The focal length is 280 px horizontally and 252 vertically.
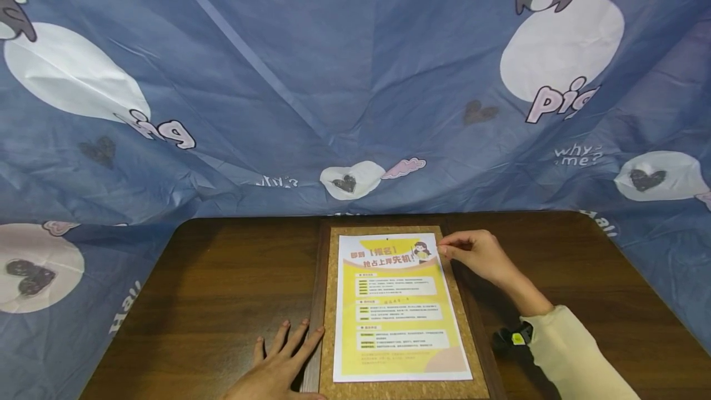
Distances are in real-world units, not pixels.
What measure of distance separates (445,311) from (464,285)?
0.074 m

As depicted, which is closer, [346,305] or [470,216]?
[346,305]

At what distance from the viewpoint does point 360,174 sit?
0.492 m

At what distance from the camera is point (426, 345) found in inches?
18.11

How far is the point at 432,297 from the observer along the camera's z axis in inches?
20.42

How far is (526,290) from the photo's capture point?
378 mm

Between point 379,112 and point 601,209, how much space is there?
0.616 meters

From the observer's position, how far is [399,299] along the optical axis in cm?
51.6

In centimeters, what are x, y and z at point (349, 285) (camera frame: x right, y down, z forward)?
(-1.8, 18.0, 53.5)

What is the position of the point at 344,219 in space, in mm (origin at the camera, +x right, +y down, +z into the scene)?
(-33, 50, 662)

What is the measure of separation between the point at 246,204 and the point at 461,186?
1.526 ft

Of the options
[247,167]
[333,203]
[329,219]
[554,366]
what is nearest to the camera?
[554,366]

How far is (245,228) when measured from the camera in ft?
2.125

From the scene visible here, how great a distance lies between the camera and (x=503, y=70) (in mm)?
400

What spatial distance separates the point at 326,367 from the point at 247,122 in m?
0.418

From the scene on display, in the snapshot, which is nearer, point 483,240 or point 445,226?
point 483,240

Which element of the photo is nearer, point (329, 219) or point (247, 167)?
point (247, 167)

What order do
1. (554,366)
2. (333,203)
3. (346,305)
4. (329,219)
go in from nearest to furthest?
1. (554,366)
2. (346,305)
3. (333,203)
4. (329,219)

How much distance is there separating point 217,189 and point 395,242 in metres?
0.375

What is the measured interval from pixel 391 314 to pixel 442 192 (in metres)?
0.289

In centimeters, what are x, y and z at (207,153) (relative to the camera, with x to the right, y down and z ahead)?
(-22.9, -7.9, 42.5)

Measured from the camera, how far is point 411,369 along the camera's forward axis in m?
0.424

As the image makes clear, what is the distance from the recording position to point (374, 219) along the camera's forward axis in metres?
0.667
